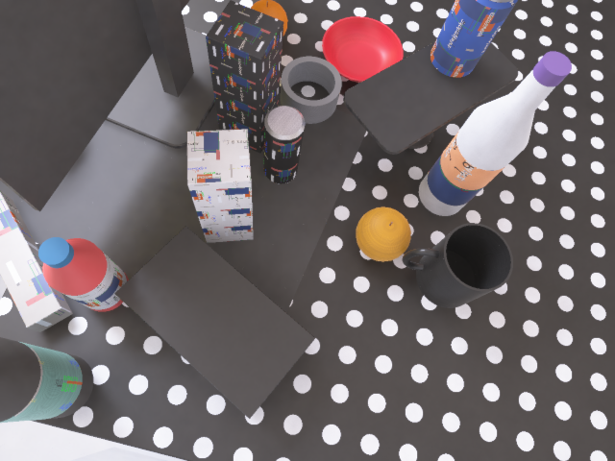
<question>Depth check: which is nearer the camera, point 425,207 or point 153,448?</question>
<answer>Point 153,448</answer>
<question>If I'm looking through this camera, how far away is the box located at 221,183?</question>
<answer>48.4 cm</answer>
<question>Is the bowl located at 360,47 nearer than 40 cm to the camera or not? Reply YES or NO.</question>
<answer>NO</answer>
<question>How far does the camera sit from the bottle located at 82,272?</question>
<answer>49.0 cm</answer>
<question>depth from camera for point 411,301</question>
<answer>65.4 cm</answer>
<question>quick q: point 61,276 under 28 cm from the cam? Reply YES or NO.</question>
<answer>NO</answer>
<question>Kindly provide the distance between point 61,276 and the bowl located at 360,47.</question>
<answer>61.5 cm</answer>
